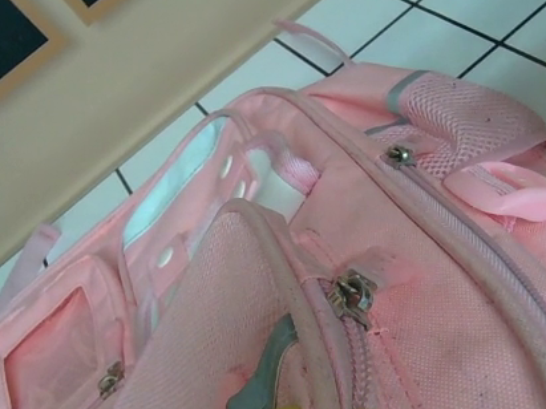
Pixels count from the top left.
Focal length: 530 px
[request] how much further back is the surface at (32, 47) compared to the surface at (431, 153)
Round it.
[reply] 26 cm
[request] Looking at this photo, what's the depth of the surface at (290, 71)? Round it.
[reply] 49 cm
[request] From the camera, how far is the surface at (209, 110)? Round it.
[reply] 51 cm
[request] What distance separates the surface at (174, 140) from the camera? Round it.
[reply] 51 cm
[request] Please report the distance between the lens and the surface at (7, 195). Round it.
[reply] 52 cm
